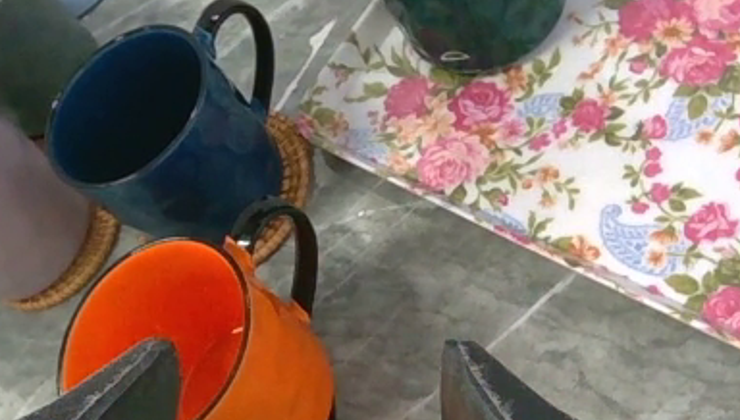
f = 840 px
Ranking the spot at pixel <688, 368> and the spot at pixel <394, 278> by distance from the camera, which comes out farther?
A) the spot at pixel <688, 368>
B) the spot at pixel <394, 278>
Answer: B
Ranking the spot at pixel <600, 405> and the spot at pixel <451, 255> by distance from the camera, which comes out farther?
A) the spot at pixel <600, 405>
B) the spot at pixel <451, 255>
Answer: B
Camera-to-spot at pixel <473, 307> range?
A) 152.7 cm
B) 36.8 cm
C) 75.0 cm
Answer: B
